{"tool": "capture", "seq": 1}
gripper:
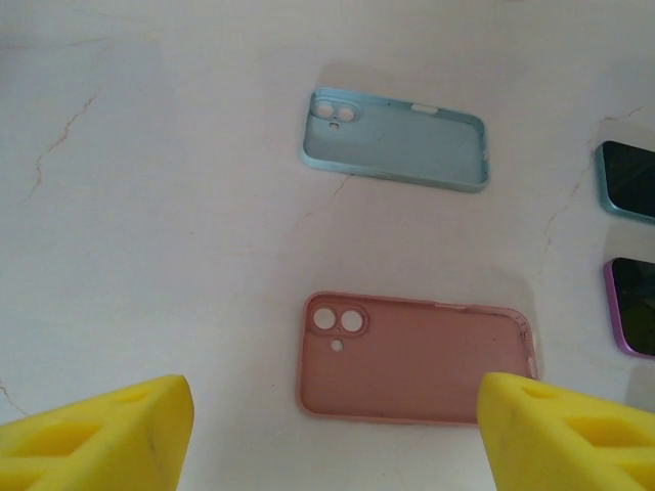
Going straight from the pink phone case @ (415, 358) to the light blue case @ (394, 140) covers 17.1 cm.
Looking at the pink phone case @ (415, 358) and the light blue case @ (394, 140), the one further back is the light blue case.
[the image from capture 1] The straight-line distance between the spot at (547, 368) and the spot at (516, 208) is 12.1 cm.
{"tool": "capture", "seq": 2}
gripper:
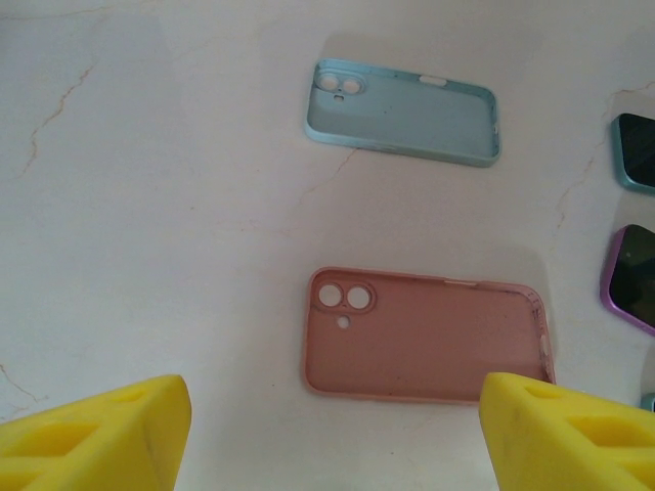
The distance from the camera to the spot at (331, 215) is 27.2 cm.
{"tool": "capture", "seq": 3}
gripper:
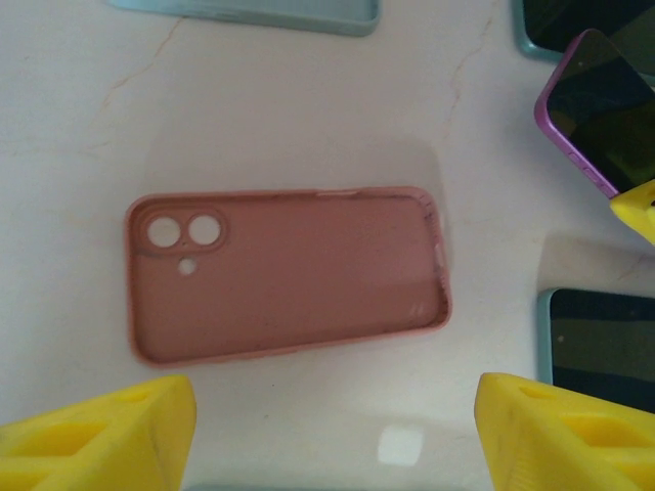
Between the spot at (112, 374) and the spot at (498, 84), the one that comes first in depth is the spot at (112, 374).
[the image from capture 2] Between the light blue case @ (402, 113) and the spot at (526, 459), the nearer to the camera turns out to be the spot at (526, 459).
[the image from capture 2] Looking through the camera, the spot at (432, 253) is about 26.8 cm away.
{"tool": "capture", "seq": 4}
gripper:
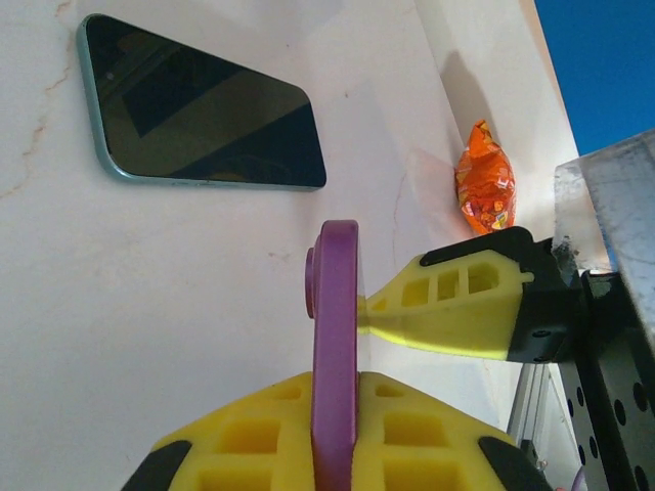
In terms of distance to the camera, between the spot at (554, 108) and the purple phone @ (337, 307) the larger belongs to the spot at (554, 108).
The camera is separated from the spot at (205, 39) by 22.1 cm.
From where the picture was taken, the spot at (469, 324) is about 14.4 cm away.
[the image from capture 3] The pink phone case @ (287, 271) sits 19.1 cm from the camera.
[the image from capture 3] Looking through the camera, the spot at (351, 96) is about 22.1 cm away.
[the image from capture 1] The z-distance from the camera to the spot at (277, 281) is 26.5 cm.
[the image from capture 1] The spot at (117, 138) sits 29.8 cm from the camera.
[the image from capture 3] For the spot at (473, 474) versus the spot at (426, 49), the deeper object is the spot at (426, 49).
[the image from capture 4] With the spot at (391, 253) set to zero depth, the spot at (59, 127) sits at -18.0 cm.
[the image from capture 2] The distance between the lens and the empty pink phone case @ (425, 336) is 24.3 cm.
